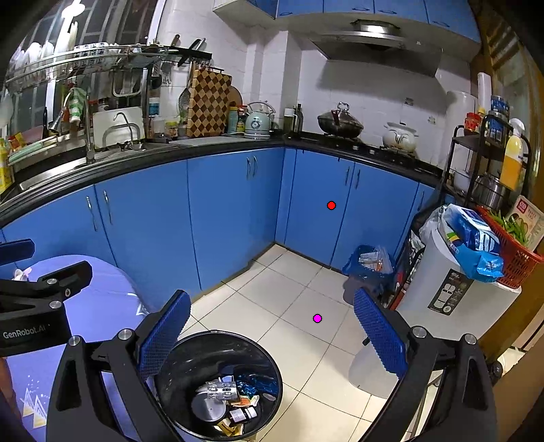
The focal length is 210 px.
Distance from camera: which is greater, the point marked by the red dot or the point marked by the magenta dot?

Looks like the point marked by the red dot.

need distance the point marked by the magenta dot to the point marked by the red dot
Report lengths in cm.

About 65.9 cm, straight-line.

